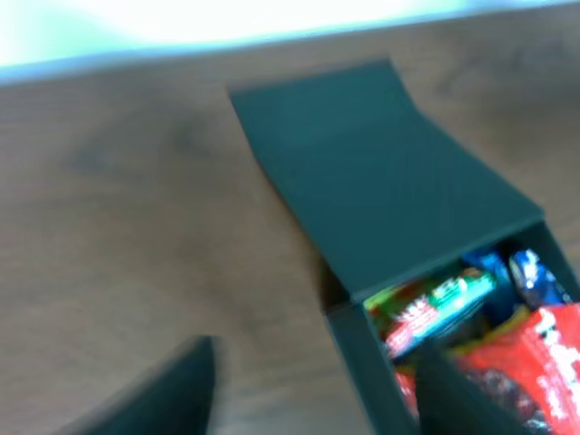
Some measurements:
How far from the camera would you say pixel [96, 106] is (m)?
Roughly 0.367 meters
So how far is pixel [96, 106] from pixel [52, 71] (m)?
Roughly 0.052 meters
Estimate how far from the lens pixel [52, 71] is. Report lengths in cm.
Roughly 37.0 centimeters
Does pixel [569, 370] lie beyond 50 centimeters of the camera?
Nope
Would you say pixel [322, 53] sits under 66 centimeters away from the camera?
Yep
